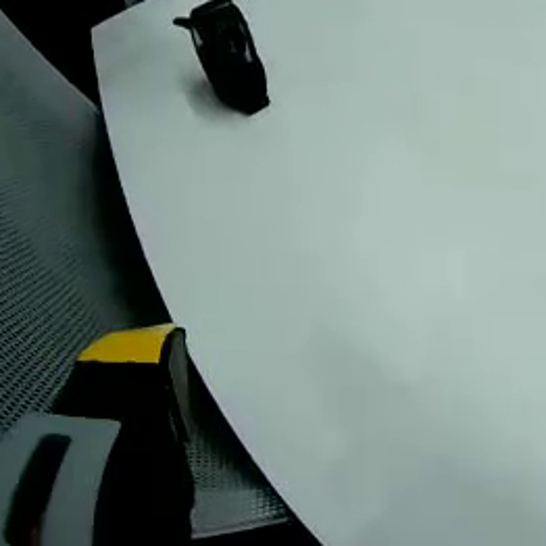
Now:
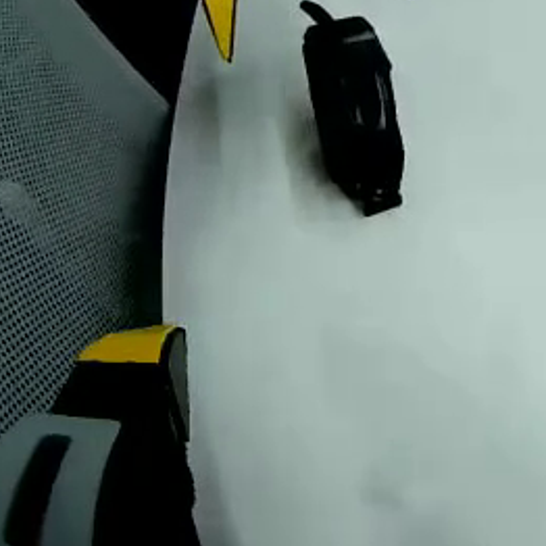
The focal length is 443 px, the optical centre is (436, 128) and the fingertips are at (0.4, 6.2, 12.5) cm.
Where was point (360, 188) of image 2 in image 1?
[242, 99]
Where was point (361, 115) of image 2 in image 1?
[234, 46]
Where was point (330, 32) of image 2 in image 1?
[206, 10]
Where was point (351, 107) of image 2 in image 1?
[226, 41]
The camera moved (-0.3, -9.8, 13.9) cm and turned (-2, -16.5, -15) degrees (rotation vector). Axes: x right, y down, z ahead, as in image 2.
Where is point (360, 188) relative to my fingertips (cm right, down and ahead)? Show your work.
In image 1: (242, 99)
Lens distortion: large, but it has little effect on this depth
Without the rotation = (242, 99) rotated by (2, 16.5, 15) degrees = (393, 56)
Disparity in y = 56 - 188 = -132 px
Pixels from centre = 56 - 128 = -72 px
Depth = (focal length * move down - pixels from centre * move ahead) / disparity = (443 * (-9.8) - (-72) * 13.9) / (-132) = (-4341.4 - (-1000.8)) / (-132) = -3340.6 / (-132) = 25.3 cm
Right of the camera = (x - centre x) * depth / focal length = (360 - 436) * 25.3 / 443 = -4.3 cm
Down from the camera = (y - centre y) * depth / focal length = (188 - 128) * 25.3 / 443 = 3.4 cm
From the fingertips = (right, down, depth) - fingertips = (-4.3, 3.4, 25.3) - (0.4, 6.2, 12.5) = (-4.7, -2.8, 12.8) cm
Between the fingers? no
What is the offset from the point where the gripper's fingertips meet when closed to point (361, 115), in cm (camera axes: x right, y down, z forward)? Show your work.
In image 1: (234, 46)
Lens distortion: too large to triangulate
Estimated depth ≈ 22.9 cm
Right of the camera = (x - centre x) * depth / focal length = (361 - 436) * 22.9 / 443 = -3.9 cm
Down from the camera = (y - centre y) * depth / focal length = (115 - 128) * 22.9 / 443 = -0.7 cm
From the fingertips = (right, down, depth) - fingertips = (-3.9, -0.7, 22.9) - (0.4, 6.2, 12.5) = (-4.3, -6.9, 10.4) cm
Between the fingers? no
